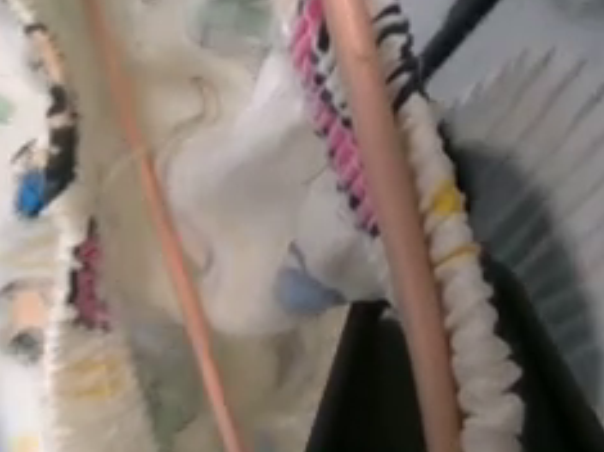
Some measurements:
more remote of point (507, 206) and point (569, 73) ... Point (507, 206)
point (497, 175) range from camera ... 0.94 m
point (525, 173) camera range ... 0.91 m
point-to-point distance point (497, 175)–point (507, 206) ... 0.04 m
